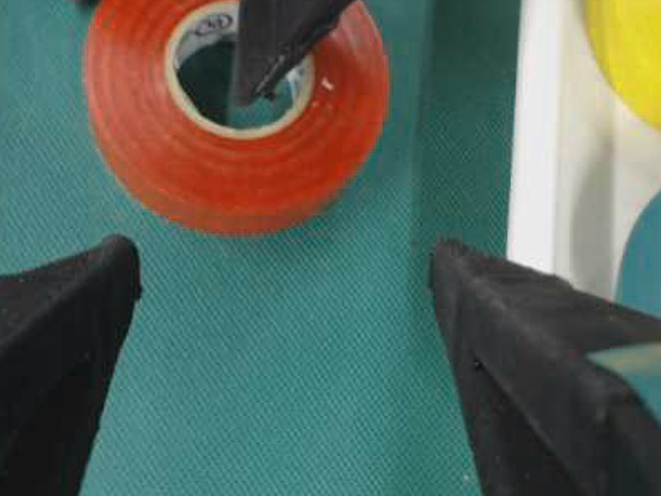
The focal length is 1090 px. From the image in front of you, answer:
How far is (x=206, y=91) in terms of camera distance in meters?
0.277

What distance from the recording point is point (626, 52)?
28.2cm

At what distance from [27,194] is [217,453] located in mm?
77

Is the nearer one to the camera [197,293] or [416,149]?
[197,293]

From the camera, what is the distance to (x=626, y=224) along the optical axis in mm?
286

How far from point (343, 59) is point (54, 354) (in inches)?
6.43

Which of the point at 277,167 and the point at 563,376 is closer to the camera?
the point at 563,376

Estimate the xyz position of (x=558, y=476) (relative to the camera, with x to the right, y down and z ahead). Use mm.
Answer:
(25, 25, 120)

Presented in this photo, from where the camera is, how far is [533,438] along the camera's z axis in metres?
0.126

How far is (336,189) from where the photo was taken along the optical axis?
0.259 meters

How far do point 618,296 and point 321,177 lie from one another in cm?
7.5

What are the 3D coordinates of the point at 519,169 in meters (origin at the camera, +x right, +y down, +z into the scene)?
(0.043, -0.018, 0.245)

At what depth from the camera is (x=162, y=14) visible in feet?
0.863

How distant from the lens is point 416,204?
0.279m

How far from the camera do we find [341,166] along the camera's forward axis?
0.260m

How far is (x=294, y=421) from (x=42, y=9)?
12.3cm

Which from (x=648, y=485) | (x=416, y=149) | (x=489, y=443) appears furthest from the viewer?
(x=416, y=149)

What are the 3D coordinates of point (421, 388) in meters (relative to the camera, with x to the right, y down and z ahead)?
(0.022, 0.034, 0.266)

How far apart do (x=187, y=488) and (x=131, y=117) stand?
0.286 feet

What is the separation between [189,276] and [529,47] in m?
0.098

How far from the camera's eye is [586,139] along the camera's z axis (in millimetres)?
290

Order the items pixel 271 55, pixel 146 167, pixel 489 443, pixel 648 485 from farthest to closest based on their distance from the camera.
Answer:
pixel 146 167, pixel 271 55, pixel 489 443, pixel 648 485

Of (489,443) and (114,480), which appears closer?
(489,443)
